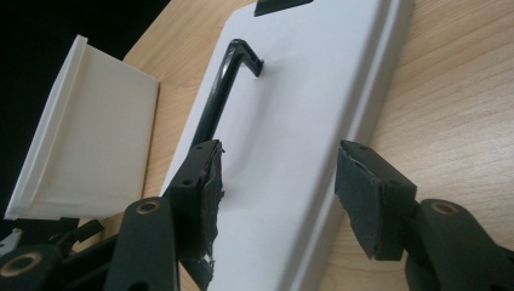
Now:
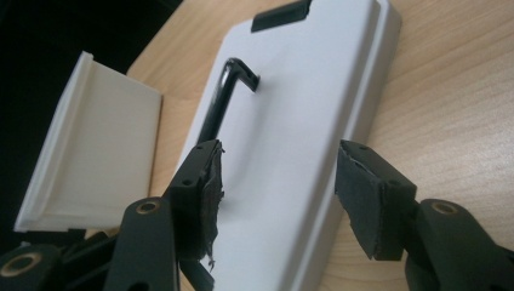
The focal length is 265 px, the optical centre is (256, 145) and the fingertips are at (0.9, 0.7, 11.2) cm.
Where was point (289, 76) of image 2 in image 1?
[294, 61]
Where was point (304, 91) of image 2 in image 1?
[311, 75]
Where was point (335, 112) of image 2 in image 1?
[343, 97]
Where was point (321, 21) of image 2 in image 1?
[329, 4]
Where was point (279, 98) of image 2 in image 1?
[284, 84]
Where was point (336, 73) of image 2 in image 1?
[345, 56]
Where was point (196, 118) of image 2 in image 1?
[195, 106]
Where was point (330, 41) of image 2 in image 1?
[339, 24]
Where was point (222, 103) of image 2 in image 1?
[222, 93]
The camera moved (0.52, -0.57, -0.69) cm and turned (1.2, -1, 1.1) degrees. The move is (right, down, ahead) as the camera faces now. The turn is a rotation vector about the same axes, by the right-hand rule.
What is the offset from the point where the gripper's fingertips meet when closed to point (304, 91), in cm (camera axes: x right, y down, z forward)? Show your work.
Same point in image 1: (311, 75)
Lens distortion: small
With the camera's turn undone = (311, 75) rotated by (-1.2, 1, -1.1) degrees = (314, 80)
Shift in y = 80 - 91 = -11 px
Pixels from centre = 80 - 145 = -65 px
Depth = (focal length * move down - pixels from centre * move ahead) / shift = (265 * (-0.57) - (-65) * (-0.69)) / (-11) = (-151.05 - 44.85) / (-11) = -195.9 / (-11) = 17.8 cm
Right of the camera = (x - centre x) * depth / focal length = (304 - 256) * 17.8 / 265 = 3.2 cm
Down from the camera = (y - centre y) * depth / focal length = (91 - 145) * 17.8 / 265 = -3.6 cm
Offset = (right, down, depth) - fingertips = (3.2, -3.6, 17.8) - (0.9, 0.7, 11.2) = (2.3, -4.3, 6.6) cm
Between the fingers? no
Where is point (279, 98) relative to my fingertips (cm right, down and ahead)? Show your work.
Same point in image 1: (284, 84)
Lens distortion: small
With the camera's turn undone = (284, 84) rotated by (-1.2, 1, -1.1) degrees = (287, 89)
Shift in y = 89 - 98 = -9 px, too small to triangulate
Depth by eye: about 18.8 cm
Right of the camera = (x - centre x) * depth / focal length = (279 - 256) * 18.8 / 265 = 1.6 cm
Down from the camera = (y - centre y) * depth / focal length = (98 - 145) * 18.8 / 265 = -3.3 cm
Offset = (right, down, depth) - fingertips = (1.6, -3.3, 18.8) - (0.9, 0.7, 11.2) = (0.7, -4.0, 7.6) cm
Between the fingers? no
